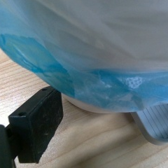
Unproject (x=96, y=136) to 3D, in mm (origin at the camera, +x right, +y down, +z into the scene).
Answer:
(10, 40, 116)

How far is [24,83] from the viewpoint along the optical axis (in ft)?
0.462

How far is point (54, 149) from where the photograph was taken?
0.371 ft

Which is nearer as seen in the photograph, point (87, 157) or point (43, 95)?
point (43, 95)

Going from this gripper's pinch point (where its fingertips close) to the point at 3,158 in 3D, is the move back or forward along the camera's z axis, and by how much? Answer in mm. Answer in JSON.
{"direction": "back", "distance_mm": 59}

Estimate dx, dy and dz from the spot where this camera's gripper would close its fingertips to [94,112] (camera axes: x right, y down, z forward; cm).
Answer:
(-1.8, 1.6, 1.4)

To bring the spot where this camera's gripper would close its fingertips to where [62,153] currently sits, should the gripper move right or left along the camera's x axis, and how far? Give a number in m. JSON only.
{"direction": "left", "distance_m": 0.042}

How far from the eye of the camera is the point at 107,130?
11.8 cm

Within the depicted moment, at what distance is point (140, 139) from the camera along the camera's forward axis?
0.371ft

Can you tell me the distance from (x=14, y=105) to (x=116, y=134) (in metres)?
0.085

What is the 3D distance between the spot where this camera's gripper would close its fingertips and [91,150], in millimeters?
47

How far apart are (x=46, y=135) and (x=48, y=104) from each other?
0.015 metres

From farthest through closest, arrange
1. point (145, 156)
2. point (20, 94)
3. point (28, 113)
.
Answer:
1. point (20, 94)
2. point (145, 156)
3. point (28, 113)

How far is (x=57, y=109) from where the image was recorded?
0.089 metres

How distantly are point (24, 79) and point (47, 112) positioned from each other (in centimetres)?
7.4

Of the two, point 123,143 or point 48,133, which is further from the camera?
point 123,143

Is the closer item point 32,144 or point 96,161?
point 32,144

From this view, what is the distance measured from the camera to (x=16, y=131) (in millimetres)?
68

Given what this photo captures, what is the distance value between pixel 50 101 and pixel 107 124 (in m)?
0.058

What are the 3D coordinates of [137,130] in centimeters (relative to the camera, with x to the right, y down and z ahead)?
(4.3, 3.7, 11.6)

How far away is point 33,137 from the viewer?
68 millimetres

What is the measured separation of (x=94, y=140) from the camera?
4.52 inches

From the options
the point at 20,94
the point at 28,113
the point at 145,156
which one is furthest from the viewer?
the point at 20,94

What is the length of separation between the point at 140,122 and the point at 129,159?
37 millimetres

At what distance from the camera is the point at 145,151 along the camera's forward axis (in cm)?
10.9

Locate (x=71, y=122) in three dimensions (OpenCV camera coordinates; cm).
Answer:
(-1.0, 3.0, 12.2)

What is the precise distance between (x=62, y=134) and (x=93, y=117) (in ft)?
0.087
